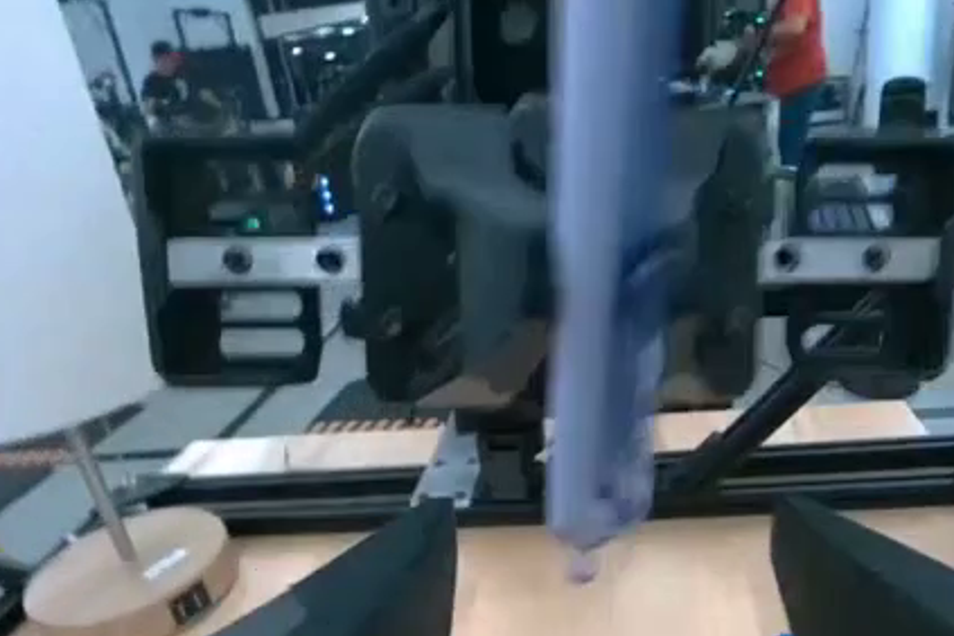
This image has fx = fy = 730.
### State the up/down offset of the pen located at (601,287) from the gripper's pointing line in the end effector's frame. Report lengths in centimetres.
Around 3.9 centimetres up, I think.

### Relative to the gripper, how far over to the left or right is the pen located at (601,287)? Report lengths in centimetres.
0.4 centimetres left, more or less.

